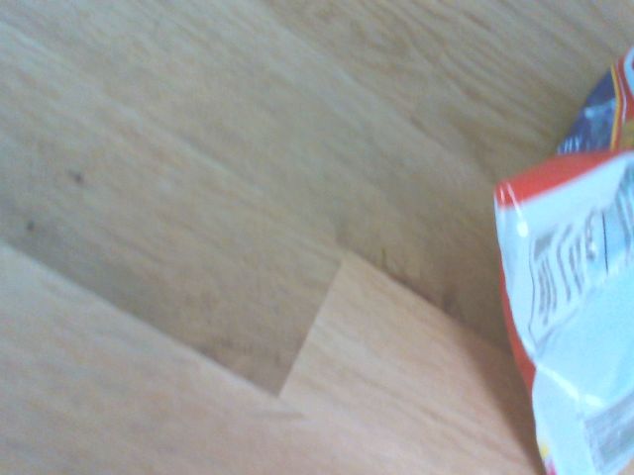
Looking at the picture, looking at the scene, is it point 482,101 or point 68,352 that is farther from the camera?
point 482,101

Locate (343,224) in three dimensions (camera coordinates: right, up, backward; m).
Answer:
(0.008, 0.003, -0.202)

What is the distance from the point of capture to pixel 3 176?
6.64 inches

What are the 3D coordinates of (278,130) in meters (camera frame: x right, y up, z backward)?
(-0.013, 0.034, -0.198)

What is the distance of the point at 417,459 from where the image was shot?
0.663 feet

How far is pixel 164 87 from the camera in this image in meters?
0.187

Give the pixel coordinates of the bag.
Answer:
(575,316)

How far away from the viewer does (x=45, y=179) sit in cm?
17.2

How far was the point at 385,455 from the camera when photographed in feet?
0.651

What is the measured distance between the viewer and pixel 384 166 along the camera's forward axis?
20.9 cm

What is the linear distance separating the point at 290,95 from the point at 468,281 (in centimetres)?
9.1

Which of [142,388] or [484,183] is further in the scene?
[484,183]

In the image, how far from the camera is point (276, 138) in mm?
197

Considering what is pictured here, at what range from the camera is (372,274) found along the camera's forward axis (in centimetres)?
20.4

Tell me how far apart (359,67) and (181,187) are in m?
0.075

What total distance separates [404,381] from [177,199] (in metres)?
0.096

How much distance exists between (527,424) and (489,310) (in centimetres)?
4.3
